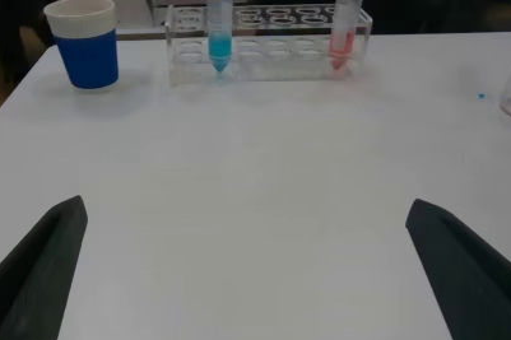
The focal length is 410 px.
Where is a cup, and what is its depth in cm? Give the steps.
Position in the image: (82, 50)
Edges: (57, 45), (114, 42)
Size in the image = √((114 − 57)² + (45 − 42)²) = 57 px
Physical size ≈ 6.3 cm
Depth = focal length × physical size ÷ size in the image = 410 × 6.3 ÷ 57 = 45.3 cm
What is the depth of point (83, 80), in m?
0.486
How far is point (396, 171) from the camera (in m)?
0.374
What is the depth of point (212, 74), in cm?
50.9
